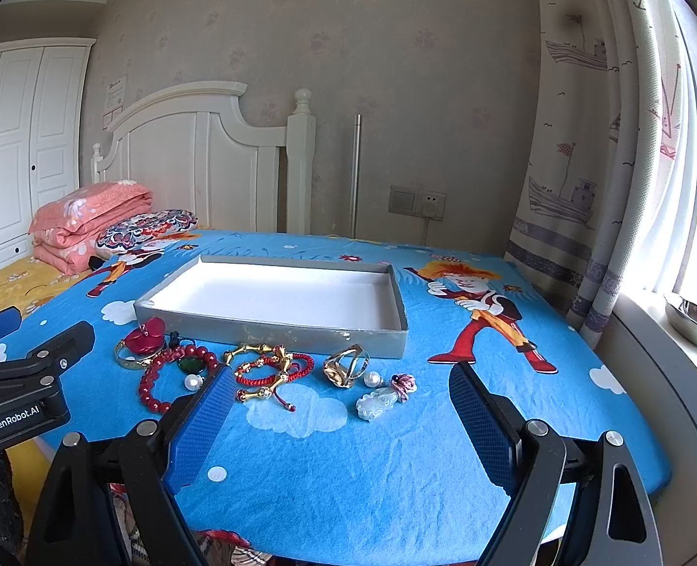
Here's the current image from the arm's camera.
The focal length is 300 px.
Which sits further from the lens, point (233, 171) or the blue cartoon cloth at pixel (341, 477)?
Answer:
point (233, 171)
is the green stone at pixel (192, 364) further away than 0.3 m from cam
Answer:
nope
